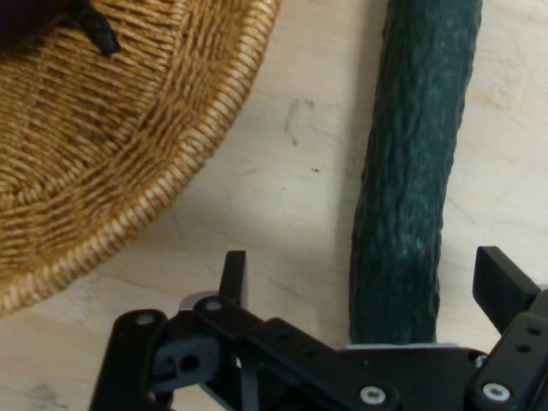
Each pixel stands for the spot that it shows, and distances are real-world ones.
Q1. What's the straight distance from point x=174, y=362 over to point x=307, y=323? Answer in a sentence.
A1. In the real scene, point x=174, y=362 and point x=307, y=323 are separated by 13.1cm, point to point.

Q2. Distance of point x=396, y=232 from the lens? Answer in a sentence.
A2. The range from the camera to point x=396, y=232 is 20.8cm.

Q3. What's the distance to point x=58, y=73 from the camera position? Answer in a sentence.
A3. From where the picture was taken, point x=58, y=73 is about 23.8cm away.

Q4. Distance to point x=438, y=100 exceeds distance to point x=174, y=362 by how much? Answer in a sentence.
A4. The distance from the camera to point x=438, y=100 exceeds that to point x=174, y=362 by 7.9cm.

